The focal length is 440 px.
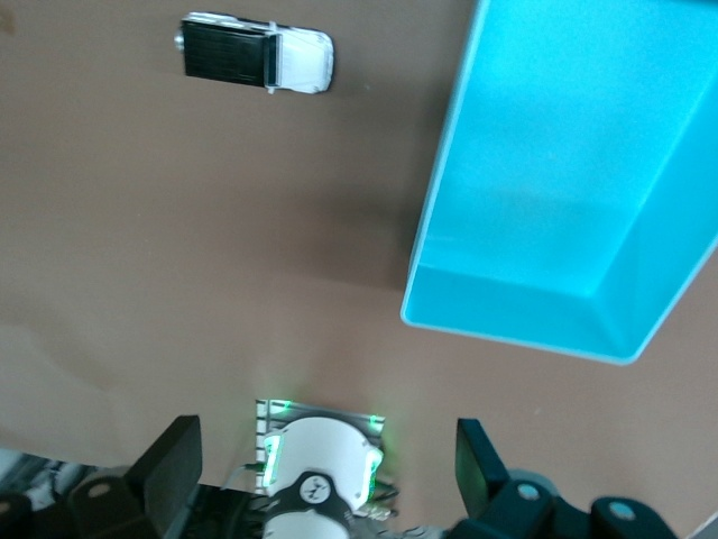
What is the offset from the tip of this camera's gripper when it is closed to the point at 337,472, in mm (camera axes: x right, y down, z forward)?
(-24, 221, 440)

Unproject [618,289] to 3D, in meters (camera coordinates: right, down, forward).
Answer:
(0.273, 0.019, 0.458)

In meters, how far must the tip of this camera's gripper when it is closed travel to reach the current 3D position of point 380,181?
0.332

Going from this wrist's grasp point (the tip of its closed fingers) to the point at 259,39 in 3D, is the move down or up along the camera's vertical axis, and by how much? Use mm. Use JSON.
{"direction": "up", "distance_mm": 256}

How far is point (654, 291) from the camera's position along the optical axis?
406 millimetres

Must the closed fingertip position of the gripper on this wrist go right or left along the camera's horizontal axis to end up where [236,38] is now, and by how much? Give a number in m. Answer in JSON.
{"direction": "left", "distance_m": 0.096}

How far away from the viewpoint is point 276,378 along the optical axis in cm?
62.9

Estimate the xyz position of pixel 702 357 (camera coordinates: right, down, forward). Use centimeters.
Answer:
(42.7, 10.8, 53.9)

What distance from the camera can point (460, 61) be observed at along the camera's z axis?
0.389 m

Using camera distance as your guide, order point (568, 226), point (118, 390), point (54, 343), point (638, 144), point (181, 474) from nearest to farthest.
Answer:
point (181, 474), point (638, 144), point (568, 226), point (54, 343), point (118, 390)

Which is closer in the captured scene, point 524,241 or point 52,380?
point 524,241

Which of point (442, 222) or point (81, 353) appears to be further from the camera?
point (81, 353)

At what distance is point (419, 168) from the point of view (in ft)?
1.461

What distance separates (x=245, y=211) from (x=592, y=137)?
1.202ft

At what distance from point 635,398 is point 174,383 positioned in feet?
2.168

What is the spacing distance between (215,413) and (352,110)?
513 mm

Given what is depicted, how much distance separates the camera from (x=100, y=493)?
0.102m

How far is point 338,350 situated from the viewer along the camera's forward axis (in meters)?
0.588

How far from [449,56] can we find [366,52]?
0.075 m

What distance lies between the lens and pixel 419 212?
1.545ft

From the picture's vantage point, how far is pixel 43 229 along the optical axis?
20.76 inches

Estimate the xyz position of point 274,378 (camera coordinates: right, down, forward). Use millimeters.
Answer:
(-127, 156, 629)

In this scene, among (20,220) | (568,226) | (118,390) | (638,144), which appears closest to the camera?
(638,144)

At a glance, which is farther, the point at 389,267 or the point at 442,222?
the point at 389,267

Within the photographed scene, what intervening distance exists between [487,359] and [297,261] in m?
0.280

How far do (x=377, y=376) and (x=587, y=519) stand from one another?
20.29 inches

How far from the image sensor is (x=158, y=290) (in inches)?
22.10
